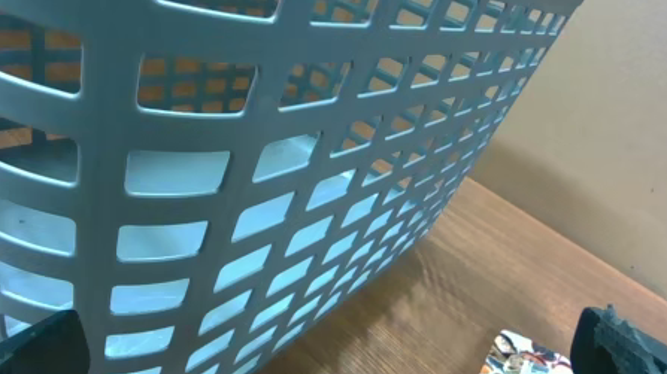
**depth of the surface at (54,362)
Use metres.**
Estimated at 0.086 metres.

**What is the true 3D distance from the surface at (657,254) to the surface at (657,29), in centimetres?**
It's about 25.1 centimetres.

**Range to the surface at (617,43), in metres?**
Estimated at 0.533 metres.

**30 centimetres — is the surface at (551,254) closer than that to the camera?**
no

